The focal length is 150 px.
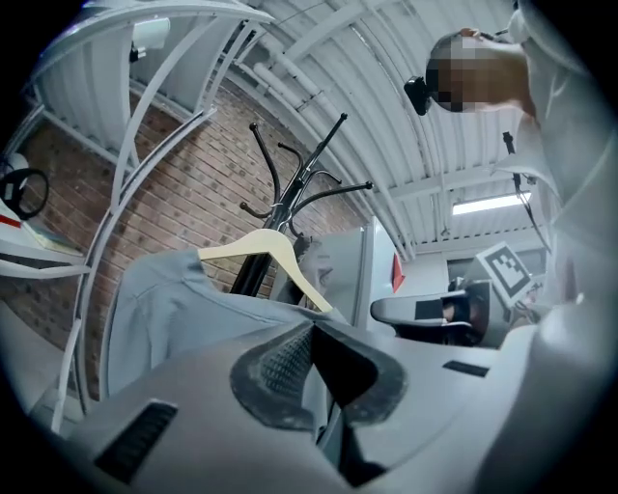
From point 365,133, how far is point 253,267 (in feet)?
5.852

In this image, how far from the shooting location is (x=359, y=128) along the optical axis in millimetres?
1259

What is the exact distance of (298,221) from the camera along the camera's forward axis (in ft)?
3.557

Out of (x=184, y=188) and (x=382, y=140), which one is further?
(x=382, y=140)

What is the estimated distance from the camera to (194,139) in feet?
1.890

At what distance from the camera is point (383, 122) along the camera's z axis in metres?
1.119

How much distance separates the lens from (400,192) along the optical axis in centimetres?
173.4

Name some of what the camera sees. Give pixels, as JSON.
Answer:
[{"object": "hanger", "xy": [263, 240]}]

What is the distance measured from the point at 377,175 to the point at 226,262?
154.9 cm

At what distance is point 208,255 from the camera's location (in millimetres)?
208

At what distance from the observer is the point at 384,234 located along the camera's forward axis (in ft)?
1.867

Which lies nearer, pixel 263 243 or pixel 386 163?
pixel 263 243

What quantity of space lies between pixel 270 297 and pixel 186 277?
661 mm

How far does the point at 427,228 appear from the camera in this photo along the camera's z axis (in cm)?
239.0

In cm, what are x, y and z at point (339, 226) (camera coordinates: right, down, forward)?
(29.7, -23.0, 148.6)

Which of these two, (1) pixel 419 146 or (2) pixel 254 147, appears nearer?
(2) pixel 254 147

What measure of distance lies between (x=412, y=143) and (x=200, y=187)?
1988 millimetres

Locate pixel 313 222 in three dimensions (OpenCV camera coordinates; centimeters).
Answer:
(2.1, -21.7, 120.2)
